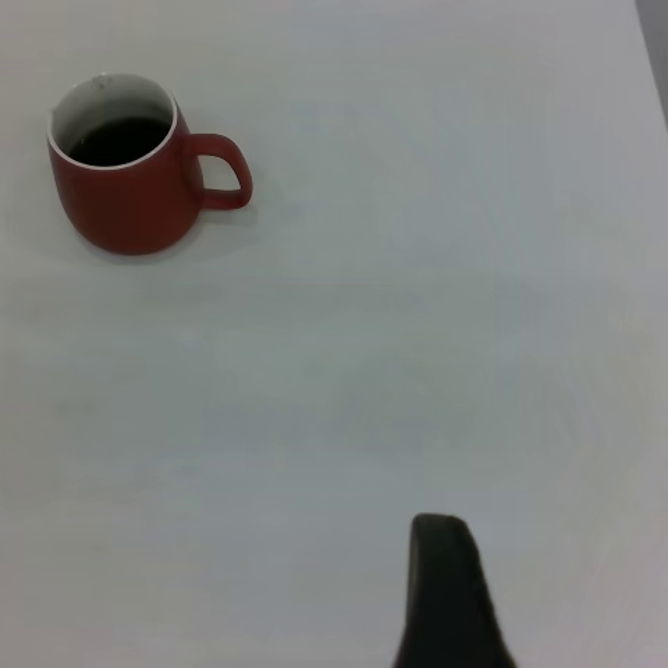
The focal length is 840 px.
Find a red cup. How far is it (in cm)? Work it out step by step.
Location: (131, 195)
Opposite edges: (95, 77), (183, 236)
Size in pixels = sqrt((183 - 95)**2 + (236 - 77)**2) = 182 px
True size ~ 11.5 cm
Distance = focal length * true size / size in pixels = 840 * 11.5 / 182 = 53.1 cm
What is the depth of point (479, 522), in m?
0.489
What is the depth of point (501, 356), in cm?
54.1
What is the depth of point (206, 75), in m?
0.655
